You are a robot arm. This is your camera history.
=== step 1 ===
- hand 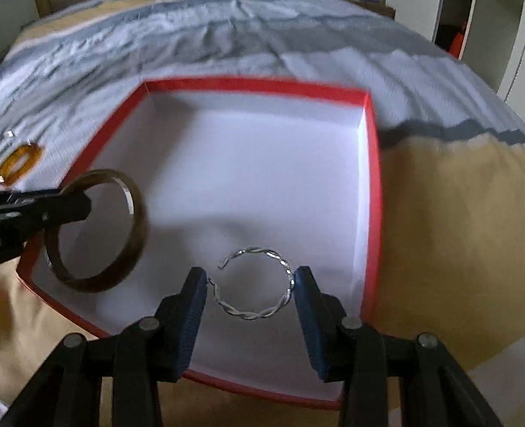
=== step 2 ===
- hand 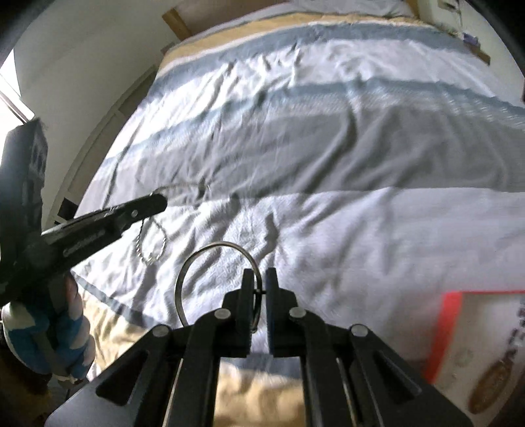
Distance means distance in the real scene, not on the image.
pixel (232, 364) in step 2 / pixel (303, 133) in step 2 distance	0.315 m
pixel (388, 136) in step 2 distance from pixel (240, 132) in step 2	0.240 m
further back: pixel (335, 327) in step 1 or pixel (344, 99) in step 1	Pixel (344, 99) in step 1
